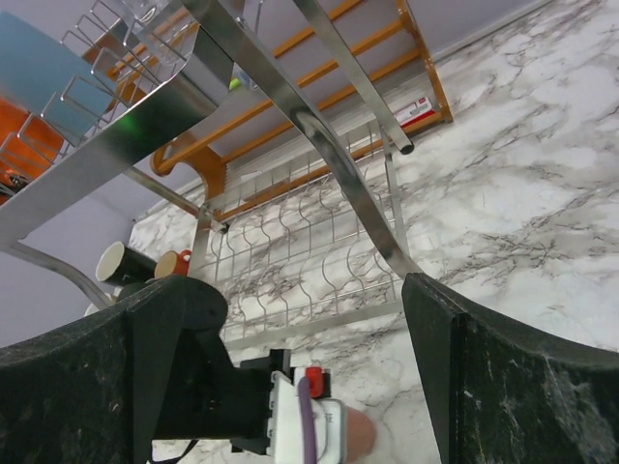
In the comparison between the spot at (101, 189) and the spot at (482, 387), the closer to the camera is the spot at (482, 387).
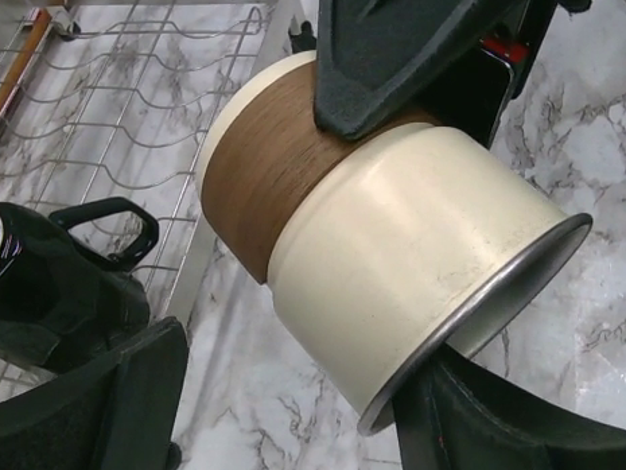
In the comparison between the spot at (590, 346) and the spot at (579, 426), the closer to the camera is the spot at (579, 426).
